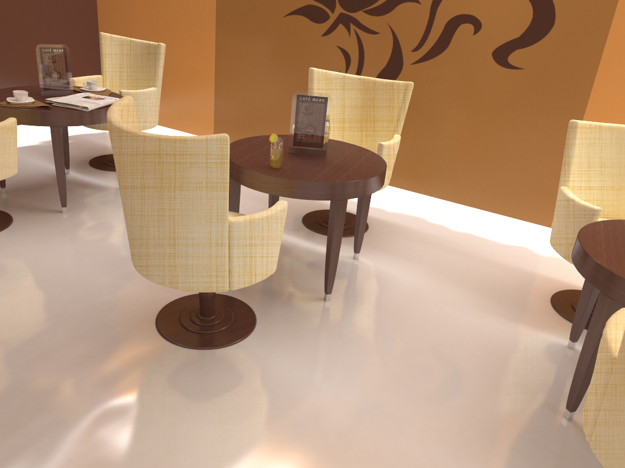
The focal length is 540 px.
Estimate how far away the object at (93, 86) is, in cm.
392.5
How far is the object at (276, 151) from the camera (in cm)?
265.8
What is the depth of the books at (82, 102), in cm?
356.1
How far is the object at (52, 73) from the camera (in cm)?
364.4
